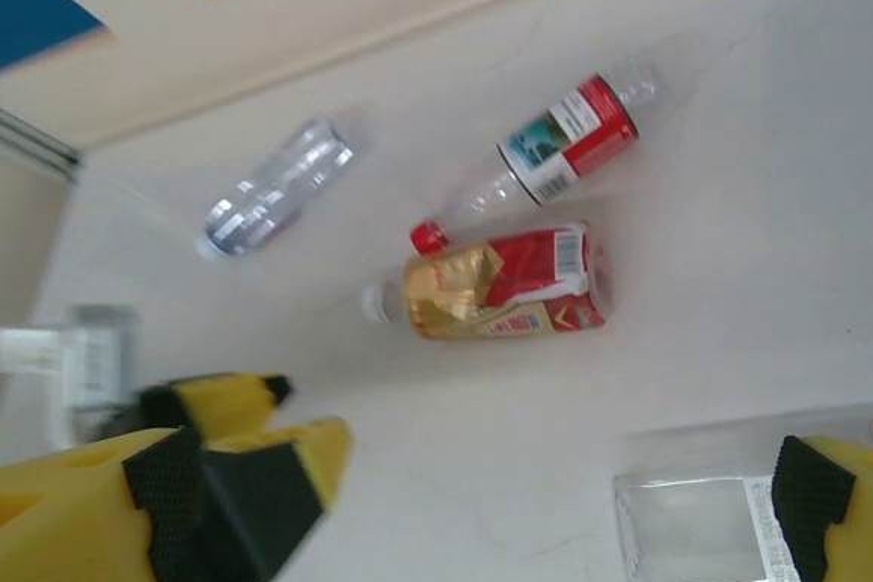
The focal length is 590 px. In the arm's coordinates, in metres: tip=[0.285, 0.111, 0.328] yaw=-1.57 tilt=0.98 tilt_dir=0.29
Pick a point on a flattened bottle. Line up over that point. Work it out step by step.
Flattened bottle: pixel (694, 537)
Spot straight below the gripper: (687, 521)
Gap right in the image ≈ 0.002 m
Gap up in the image ≈ -0.009 m
Image right, in the arm's axes = (cos(yaw), sin(yaw)) = (cos(-1.57), sin(-1.57)) = (0.001, -1.000)
Image up, in the arm's axes = (-sin(yaw), cos(yaw)) = (1.000, 0.001)
Move = gap right × image right + gap up × image up = 0.002 × (0.001, -1.000) + (-0.009) × (1.000, 0.001) = (-0.009, -0.002) m
New position = tip + move = (0.285, 0.111) + (-0.009, -0.002) = (0.276, 0.109) m
Length of the move = √((-0.009)² + (-0.002)²) = 0.009 m
Lined up before the move (within 0.02 m)? 0.009 < 0.02, so yes
